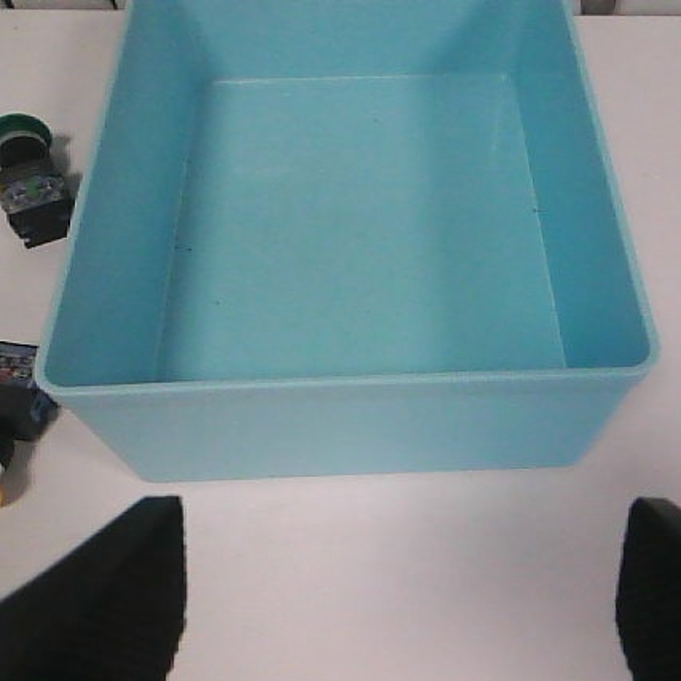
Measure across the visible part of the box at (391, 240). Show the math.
Physical span ≈ 23.7 cm
Opposite edges: (70, 240), (627, 240)
Apparent span = 627 − 70 = 557 px
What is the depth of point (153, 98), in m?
0.446
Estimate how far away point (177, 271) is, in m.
0.451
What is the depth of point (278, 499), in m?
0.387
